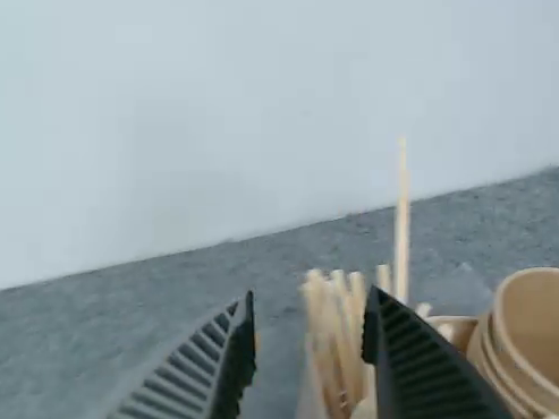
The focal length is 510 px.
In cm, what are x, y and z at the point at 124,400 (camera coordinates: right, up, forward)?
(-2.7, -3.3, 8.9)

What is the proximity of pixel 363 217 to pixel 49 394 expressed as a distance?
0.337m

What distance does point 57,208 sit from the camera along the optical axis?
0.411m

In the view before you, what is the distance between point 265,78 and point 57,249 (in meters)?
0.224

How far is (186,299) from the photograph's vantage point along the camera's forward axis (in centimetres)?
43.2

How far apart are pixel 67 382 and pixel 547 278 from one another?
0.315 m

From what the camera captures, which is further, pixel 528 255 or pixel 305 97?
pixel 528 255

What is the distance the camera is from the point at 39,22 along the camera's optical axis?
12.75 inches

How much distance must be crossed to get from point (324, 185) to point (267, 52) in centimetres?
16.5

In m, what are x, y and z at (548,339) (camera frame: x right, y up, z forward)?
(0.130, -0.063, 0.244)

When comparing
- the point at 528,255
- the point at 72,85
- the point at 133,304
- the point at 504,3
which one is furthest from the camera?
the point at 528,255

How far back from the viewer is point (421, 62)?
18.75 inches

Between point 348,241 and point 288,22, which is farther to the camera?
point 348,241

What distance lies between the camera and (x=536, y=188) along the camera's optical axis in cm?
65.1

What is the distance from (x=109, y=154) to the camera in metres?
0.400

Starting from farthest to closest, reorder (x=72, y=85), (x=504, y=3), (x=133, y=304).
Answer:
1. (x=504, y=3)
2. (x=133, y=304)
3. (x=72, y=85)

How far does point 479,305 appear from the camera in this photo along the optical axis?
0.480 m

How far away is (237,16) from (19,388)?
302mm

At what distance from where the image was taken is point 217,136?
43.1 cm

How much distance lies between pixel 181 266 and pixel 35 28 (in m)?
0.221

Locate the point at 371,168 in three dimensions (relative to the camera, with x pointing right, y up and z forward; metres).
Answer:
(0.097, 0.044, 0.538)

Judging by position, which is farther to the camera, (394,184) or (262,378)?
(394,184)

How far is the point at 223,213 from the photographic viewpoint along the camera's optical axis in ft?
1.602
